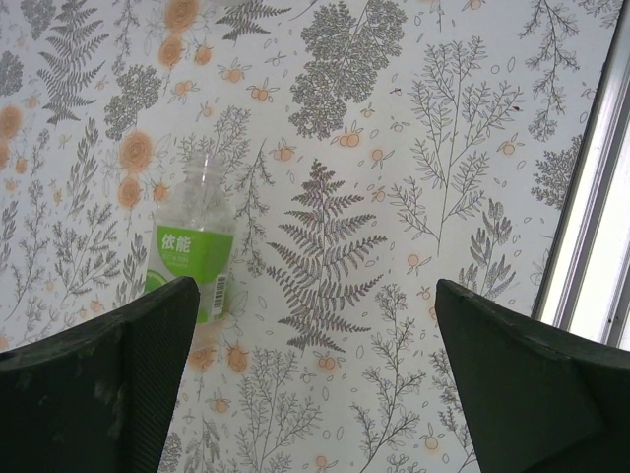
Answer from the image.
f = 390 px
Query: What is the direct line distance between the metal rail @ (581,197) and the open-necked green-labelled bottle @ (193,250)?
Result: 28.2 cm.
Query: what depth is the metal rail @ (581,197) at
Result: 26.5 cm.
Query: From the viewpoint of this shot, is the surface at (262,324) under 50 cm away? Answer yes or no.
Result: Yes.
